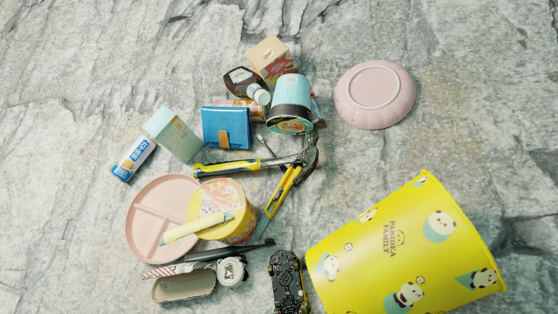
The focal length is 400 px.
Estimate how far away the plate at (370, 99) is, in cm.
94.1
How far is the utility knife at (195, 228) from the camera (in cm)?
82.0
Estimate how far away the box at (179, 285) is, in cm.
87.5
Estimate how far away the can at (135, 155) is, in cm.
106.9
